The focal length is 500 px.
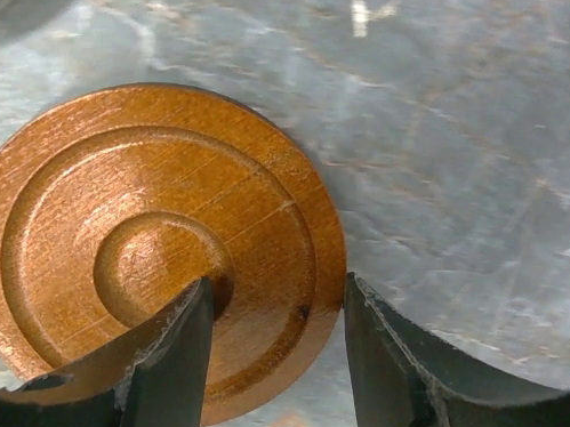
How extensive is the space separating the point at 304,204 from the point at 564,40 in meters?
0.09

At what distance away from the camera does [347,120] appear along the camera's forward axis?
0.14 meters

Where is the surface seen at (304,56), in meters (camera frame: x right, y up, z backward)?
(0.005, 0.043, -0.138)

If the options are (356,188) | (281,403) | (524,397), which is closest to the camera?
(524,397)

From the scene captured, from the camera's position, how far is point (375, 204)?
0.15m

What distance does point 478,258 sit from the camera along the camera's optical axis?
0.16m

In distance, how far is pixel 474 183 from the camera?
0.15m

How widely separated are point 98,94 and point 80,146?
0.01m

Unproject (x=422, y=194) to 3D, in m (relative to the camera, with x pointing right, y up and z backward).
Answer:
(0.043, 0.006, -0.154)

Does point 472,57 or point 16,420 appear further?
point 472,57

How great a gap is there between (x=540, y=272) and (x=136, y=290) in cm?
13.4

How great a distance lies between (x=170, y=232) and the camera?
144 millimetres

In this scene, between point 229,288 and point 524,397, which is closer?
point 524,397

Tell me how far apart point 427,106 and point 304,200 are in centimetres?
4.5

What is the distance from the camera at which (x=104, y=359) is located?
85mm

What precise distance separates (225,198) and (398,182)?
53 mm

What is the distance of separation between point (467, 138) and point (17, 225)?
13.4cm

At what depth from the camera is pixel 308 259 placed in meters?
0.15

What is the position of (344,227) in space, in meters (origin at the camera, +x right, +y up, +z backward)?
(0.019, -0.005, -0.155)

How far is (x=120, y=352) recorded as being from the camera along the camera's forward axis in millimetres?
88

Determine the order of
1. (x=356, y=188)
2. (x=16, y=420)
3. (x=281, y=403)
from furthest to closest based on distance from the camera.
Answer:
(x=281, y=403), (x=356, y=188), (x=16, y=420)

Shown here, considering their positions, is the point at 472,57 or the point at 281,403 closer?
the point at 472,57

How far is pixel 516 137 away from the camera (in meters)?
0.15
